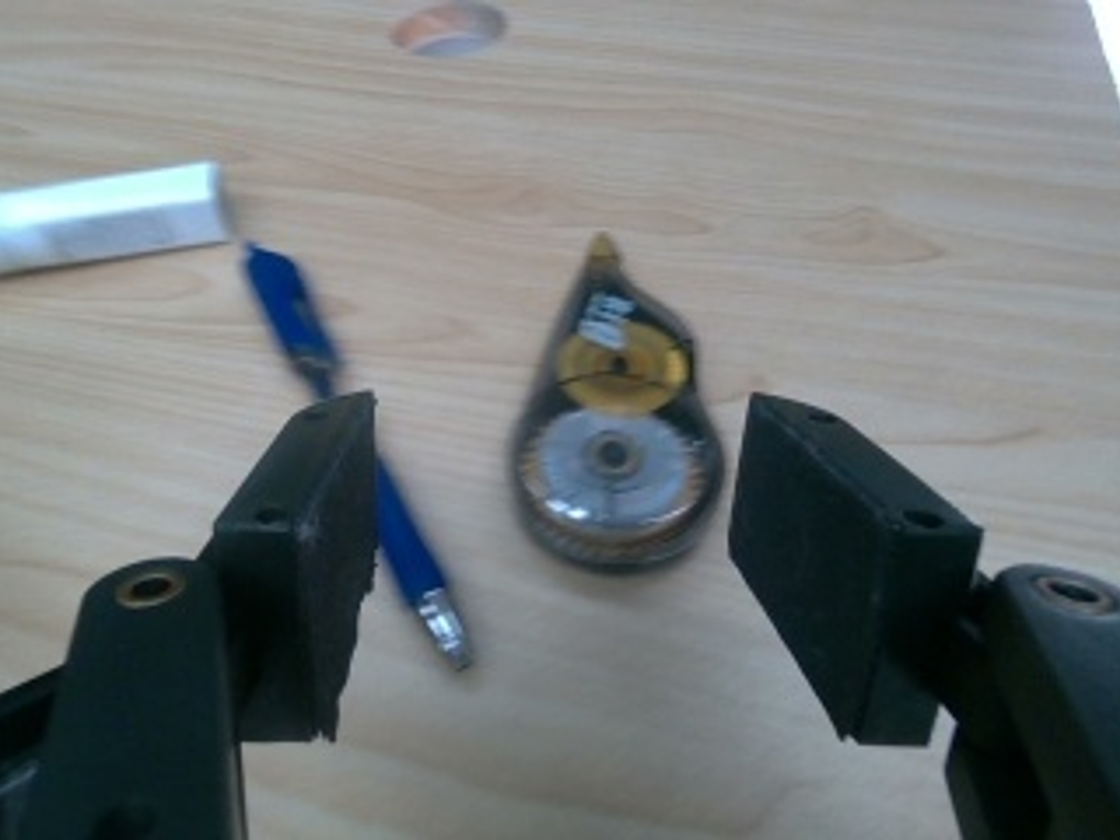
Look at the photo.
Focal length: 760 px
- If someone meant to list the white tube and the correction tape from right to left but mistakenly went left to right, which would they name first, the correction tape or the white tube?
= the white tube
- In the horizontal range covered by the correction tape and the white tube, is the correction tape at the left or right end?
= right
